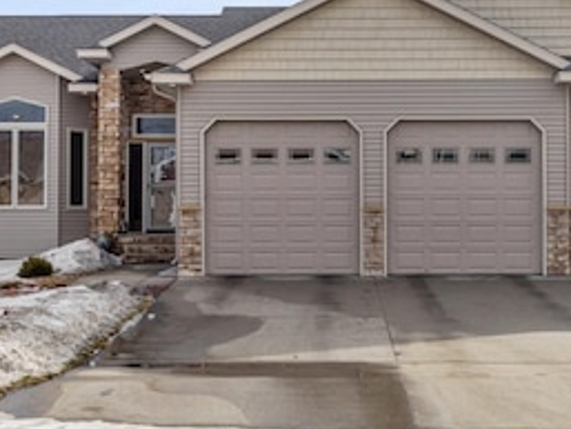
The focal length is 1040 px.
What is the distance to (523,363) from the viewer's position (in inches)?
457

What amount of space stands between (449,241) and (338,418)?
393 inches

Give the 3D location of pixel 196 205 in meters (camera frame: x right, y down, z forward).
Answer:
(-1.56, -0.17, 18.45)

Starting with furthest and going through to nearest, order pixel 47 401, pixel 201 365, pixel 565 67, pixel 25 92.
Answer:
pixel 25 92, pixel 565 67, pixel 201 365, pixel 47 401

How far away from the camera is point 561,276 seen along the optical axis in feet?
60.0

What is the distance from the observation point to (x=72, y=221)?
23675mm

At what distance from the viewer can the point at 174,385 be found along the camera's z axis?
1048 centimetres

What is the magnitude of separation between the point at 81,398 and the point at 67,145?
571 inches

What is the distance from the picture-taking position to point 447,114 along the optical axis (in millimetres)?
18293

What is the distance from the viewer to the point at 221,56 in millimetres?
18444

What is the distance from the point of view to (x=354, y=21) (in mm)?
18396

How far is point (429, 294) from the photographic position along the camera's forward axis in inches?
652

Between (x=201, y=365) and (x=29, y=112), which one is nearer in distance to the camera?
(x=201, y=365)

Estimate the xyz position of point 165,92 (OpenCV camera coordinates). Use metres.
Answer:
(-2.26, -2.31, 19.71)

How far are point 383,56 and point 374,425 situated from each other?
10805 millimetres

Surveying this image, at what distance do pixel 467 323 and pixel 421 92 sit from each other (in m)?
5.44

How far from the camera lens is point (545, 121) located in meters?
18.2

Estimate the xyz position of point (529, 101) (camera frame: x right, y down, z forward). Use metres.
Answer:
(4.34, -2.01, 18.24)

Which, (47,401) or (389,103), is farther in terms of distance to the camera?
(389,103)

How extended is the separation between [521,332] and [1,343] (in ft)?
21.5

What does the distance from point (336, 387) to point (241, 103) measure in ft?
29.6

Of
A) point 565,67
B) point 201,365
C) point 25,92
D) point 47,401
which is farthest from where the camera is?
point 25,92

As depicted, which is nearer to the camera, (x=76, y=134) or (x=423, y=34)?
(x=423, y=34)
